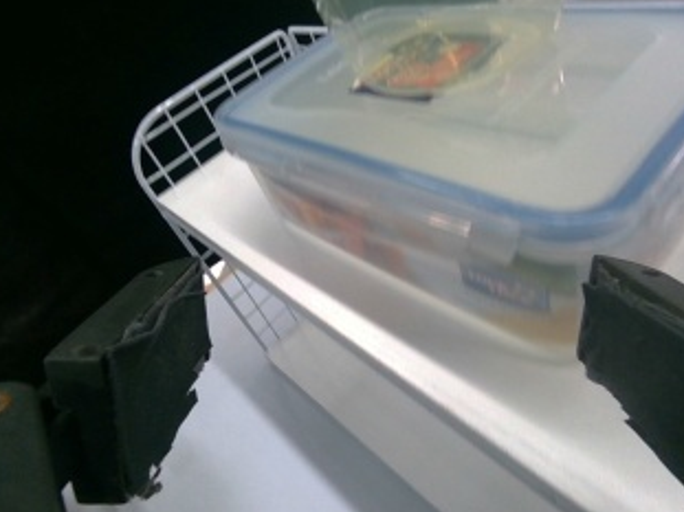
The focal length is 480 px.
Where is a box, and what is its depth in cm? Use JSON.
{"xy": [513, 172], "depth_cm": 13.4}
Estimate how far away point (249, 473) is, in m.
0.390
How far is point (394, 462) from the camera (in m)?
0.344
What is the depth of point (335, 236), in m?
0.218
